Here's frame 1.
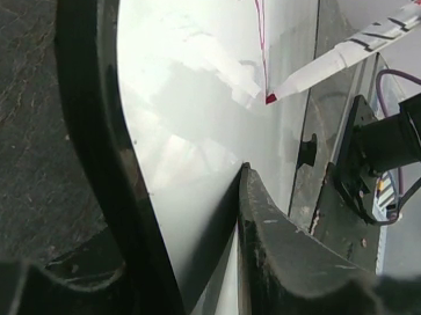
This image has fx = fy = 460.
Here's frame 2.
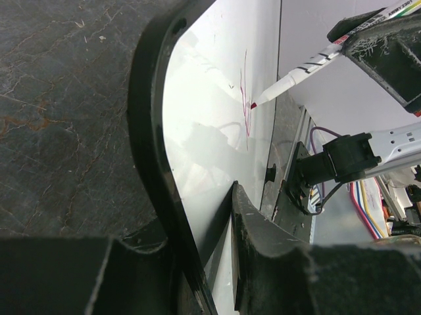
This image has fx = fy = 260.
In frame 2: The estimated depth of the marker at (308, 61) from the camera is 6.7 in.
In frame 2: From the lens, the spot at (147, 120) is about 2.6 in away.
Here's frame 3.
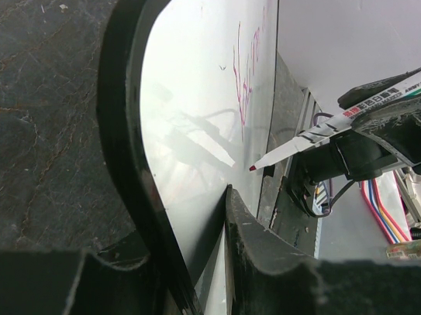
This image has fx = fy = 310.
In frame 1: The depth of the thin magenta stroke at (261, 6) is 6.6 in.
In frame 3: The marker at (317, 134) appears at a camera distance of 7.2 in.
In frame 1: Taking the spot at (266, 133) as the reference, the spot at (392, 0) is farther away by 21.3 in.
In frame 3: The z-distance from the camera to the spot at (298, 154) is 22.6 in.
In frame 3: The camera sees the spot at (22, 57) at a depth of 9.2 in.
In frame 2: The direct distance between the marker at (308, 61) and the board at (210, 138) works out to 4.1 in.
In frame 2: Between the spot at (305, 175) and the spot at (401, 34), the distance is 16.5 in.
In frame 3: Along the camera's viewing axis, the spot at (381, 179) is 40.1 in out.
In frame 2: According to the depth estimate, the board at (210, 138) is 4.3 in from the camera.
